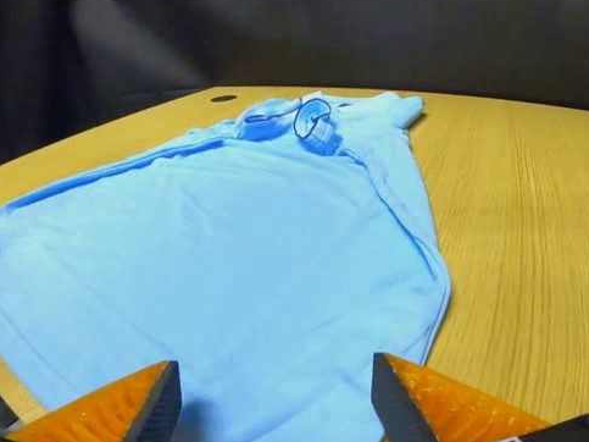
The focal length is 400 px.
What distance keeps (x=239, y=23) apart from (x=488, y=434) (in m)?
0.865

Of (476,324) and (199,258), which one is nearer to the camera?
(476,324)

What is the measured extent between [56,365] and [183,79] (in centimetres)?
85.6

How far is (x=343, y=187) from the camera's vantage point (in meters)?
0.344

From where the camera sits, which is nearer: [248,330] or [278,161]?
[248,330]

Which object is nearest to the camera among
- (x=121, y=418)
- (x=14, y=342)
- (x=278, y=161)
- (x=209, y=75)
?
(x=121, y=418)

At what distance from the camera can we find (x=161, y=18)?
0.788 meters

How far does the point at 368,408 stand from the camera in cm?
15.1

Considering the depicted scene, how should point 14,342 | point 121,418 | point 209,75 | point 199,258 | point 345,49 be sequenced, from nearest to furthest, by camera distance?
point 121,418, point 14,342, point 199,258, point 345,49, point 209,75

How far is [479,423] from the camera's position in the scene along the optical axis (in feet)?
0.301

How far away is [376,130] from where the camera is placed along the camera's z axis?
1.466ft

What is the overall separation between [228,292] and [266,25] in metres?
0.703

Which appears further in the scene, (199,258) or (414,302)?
(199,258)

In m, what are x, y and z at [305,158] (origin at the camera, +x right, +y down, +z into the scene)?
(0.012, -0.075, 0.408)

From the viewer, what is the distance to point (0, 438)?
64 millimetres

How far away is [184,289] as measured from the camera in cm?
23.7

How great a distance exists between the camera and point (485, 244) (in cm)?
25.3

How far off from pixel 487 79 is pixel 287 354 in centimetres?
67.0

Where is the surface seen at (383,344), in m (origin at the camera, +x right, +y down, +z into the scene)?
(0.045, 0.071, 0.185)

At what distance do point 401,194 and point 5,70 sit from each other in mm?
936

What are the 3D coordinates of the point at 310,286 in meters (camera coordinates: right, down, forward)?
(0.010, 0.045, 0.234)

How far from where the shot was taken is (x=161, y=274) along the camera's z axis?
0.827ft

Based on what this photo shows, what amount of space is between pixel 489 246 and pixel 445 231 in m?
0.036
